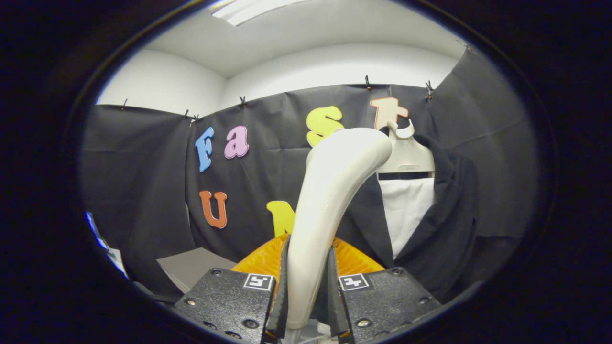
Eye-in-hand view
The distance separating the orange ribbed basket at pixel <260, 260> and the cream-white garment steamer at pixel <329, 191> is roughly 79 millimetres.
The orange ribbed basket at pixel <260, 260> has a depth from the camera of 87 millimetres.
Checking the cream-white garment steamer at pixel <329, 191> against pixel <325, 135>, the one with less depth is the cream-white garment steamer at pixel <329, 191>.
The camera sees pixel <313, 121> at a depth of 733 millimetres.
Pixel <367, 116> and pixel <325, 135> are 241 millimetres apart.
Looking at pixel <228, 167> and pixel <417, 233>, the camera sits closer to pixel <417, 233>.
